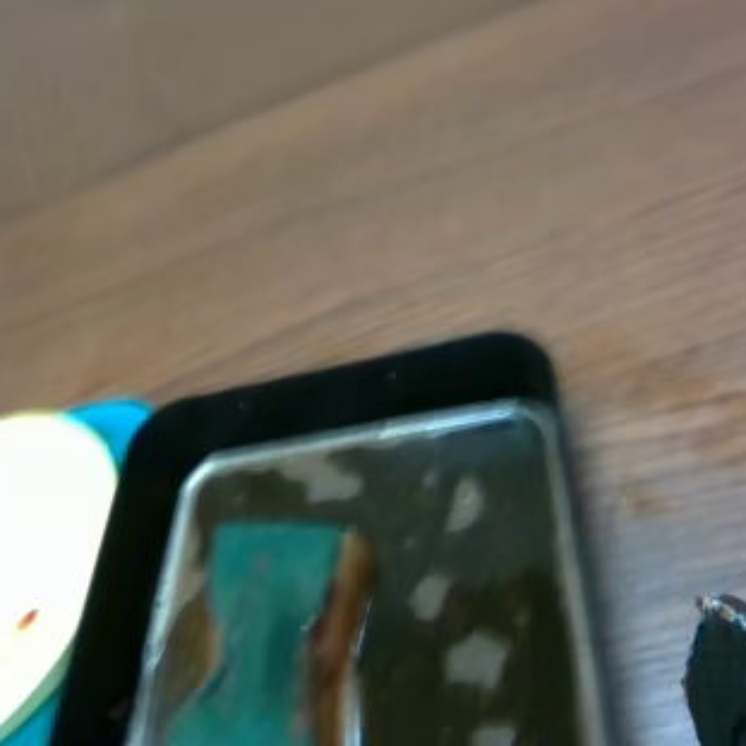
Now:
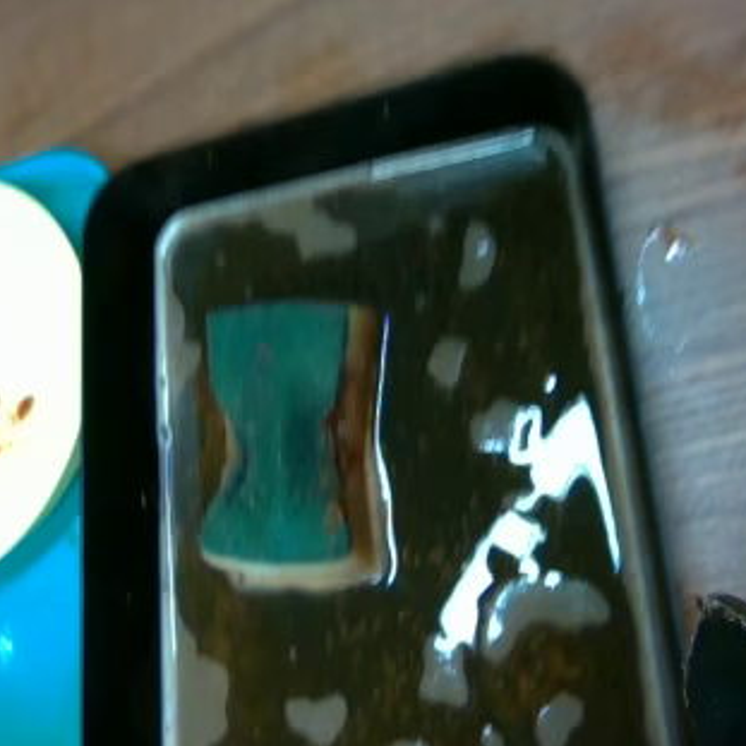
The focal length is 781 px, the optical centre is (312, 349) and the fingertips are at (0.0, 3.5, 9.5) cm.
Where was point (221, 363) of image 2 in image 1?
[221, 570]
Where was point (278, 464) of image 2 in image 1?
[255, 669]
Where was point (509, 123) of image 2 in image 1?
[496, 396]
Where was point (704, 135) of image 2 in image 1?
[662, 418]
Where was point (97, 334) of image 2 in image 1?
[114, 539]
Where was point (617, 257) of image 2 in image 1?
[589, 512]
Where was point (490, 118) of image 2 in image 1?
[481, 391]
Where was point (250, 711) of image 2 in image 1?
out of view
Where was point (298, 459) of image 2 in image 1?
[275, 666]
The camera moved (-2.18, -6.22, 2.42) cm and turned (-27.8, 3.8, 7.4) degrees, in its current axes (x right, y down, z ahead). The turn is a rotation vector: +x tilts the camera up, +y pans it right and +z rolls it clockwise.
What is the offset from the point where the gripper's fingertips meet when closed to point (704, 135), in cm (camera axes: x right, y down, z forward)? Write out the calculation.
In image 1: (662, 418)
Lens distortion: small
Without the rotation = (662, 418) rotated by (27.8, -3.8, -7.4) degrees = (611, -22)
Shift in y = -22 − 135 = -157 px
Pixels from centre = -22 − 349 = -371 px
Depth = (focal length × move down − pixels from centre × move ahead) ÷ shift = (781 × (-6.22) − (-371) × 2.42) ÷ (-157) = (-4857.82 − (-897.82)) ÷ (-157) = -3960 ÷ (-157) = 25.2 cm
Right of the camera ≈ 12.8 cm
Down from the camera ≈ -7.0 cm
Offset = (right, down, depth) − fingertips = (12.8, -7.0, 25.2) − (0.0, 3.5, 9.5) = (12.8, -10.5, 15.7) cm
Between the fingers? no
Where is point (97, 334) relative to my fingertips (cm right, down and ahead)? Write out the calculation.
In image 1: (114, 539)
Lens distortion: small
Without the rotation = (114, 539) rotated by (27.8, -3.8, -7.4) degrees = (60, 182)
Shift in y = 182 − 334 = -152 px
Pixels from centre = 182 − 349 = -167 px
Depth = (focal length × move down − pixels from centre × move ahead) ÷ shift = (781 × (-6.22) − (-167) × 2.42) ÷ (-152) = (-4857.82 − (-404.14)) ÷ (-152) = -4453.68 ÷ (-152) = 29.3 cm
Right of the camera = (x − centre x) × depth ÷ focal length = (97 − 312) × 29.3 ÷ 781 = -8.1 cm
Down from the camera = (y − centre y) × depth ÷ focal length = (334 − 349) × 29.3 ÷ 781 = -0.6 cm
Offset = (right, down, depth) − fingertips = (-8.1, -0.6, 29.3) − (0.0, 3.5, 9.5) = (-8.1, -4.1, 19.8) cm
Between the fingers? no
